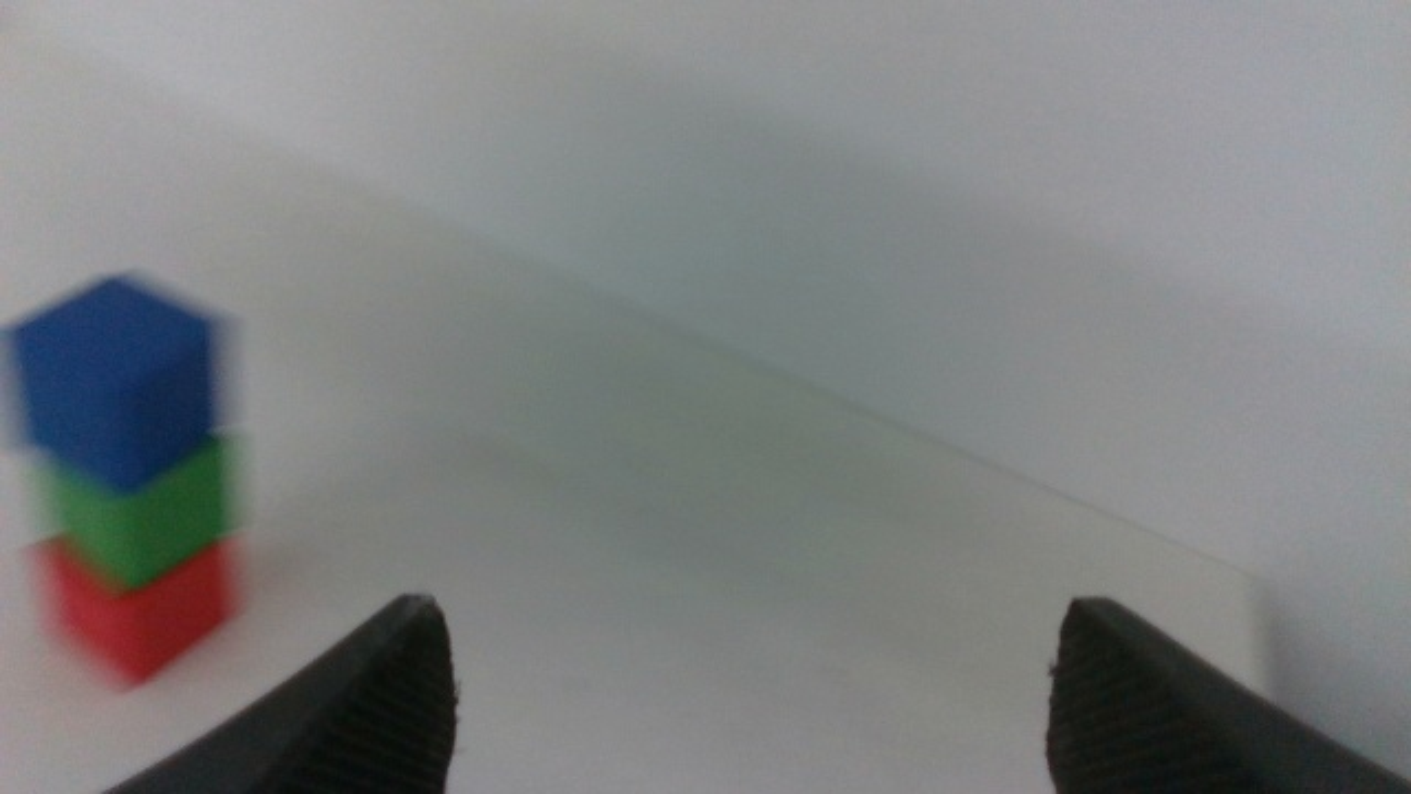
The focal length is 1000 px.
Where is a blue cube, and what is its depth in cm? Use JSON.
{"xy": [115, 362], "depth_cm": 34.1}
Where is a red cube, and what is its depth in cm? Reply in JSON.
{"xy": [139, 625], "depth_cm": 39.4}
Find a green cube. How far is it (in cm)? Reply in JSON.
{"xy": [135, 532], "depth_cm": 37.2}
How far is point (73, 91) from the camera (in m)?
0.692
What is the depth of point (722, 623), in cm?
50.6
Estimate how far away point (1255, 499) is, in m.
0.618
